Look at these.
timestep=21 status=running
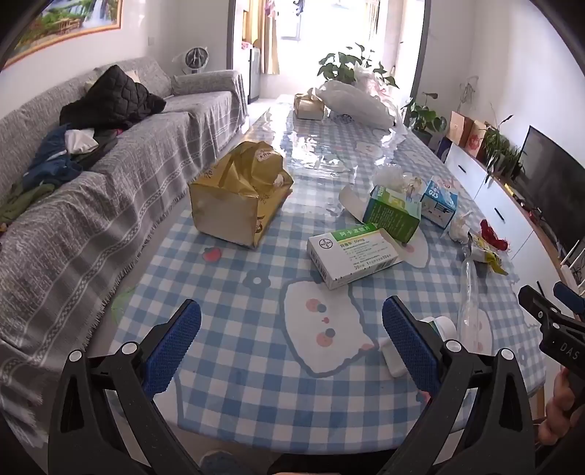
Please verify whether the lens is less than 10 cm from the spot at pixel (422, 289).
no
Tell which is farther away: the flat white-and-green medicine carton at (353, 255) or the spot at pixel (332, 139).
spot at pixel (332, 139)
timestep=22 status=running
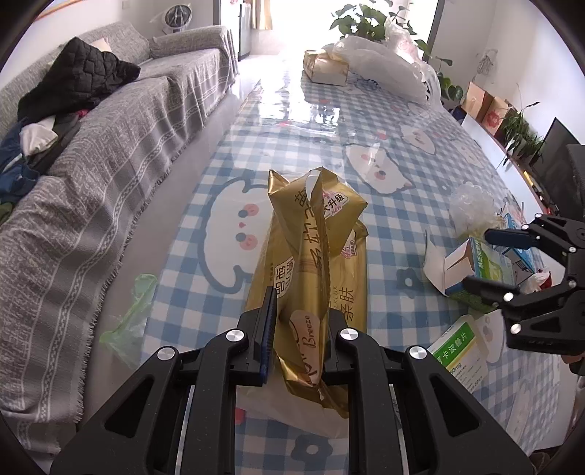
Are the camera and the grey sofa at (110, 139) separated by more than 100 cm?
no
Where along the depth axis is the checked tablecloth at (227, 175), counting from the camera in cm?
23.9
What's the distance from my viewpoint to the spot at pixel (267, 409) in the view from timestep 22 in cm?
12.2
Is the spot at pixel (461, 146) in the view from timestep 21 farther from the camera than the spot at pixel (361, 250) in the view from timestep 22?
yes
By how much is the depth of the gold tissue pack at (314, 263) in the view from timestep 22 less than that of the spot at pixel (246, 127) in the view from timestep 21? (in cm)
186.4
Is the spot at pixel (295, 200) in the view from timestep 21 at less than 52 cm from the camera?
yes
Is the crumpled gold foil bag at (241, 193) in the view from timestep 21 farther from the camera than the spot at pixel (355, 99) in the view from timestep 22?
no
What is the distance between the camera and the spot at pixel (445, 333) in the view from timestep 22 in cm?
15.2
